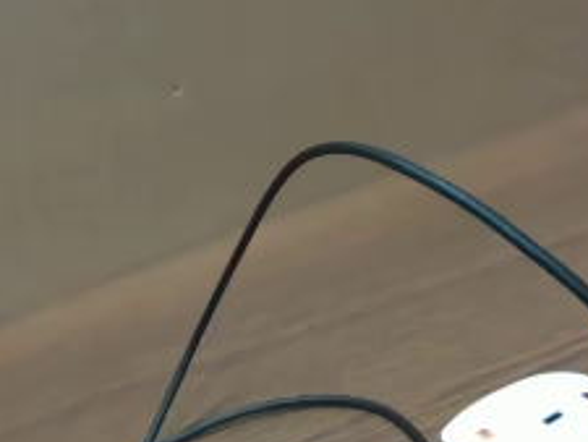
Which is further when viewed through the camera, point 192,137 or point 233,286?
point 192,137

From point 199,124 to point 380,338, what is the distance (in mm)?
227

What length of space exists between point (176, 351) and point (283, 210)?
6.45 inches

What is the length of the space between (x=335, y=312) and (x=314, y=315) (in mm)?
12

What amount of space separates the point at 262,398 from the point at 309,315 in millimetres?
74

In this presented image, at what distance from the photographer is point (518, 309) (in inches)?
17.34

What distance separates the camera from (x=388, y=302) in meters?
0.482

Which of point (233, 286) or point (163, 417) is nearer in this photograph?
point (163, 417)

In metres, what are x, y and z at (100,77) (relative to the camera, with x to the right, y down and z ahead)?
(-0.134, -0.099, 0.579)

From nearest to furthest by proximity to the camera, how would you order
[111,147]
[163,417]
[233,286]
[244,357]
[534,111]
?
[163,417]
[244,357]
[233,286]
[111,147]
[534,111]

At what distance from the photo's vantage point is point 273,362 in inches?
18.16

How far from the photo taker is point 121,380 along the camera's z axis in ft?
1.613

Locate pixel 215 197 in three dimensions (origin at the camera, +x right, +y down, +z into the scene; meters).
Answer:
(-0.059, -0.017, 0.621)

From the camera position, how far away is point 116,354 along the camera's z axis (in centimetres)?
52.3

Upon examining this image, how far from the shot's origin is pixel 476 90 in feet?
2.053

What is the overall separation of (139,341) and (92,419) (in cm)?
7.3

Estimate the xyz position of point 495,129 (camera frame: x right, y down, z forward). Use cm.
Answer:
(13.9, -6.3, 63.7)

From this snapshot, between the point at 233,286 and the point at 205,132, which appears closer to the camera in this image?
the point at 233,286

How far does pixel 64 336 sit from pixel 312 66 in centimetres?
25.2

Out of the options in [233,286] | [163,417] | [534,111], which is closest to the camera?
[163,417]

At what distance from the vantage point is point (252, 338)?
1.608 feet

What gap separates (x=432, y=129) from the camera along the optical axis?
0.630 m

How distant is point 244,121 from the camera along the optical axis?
60.6 cm
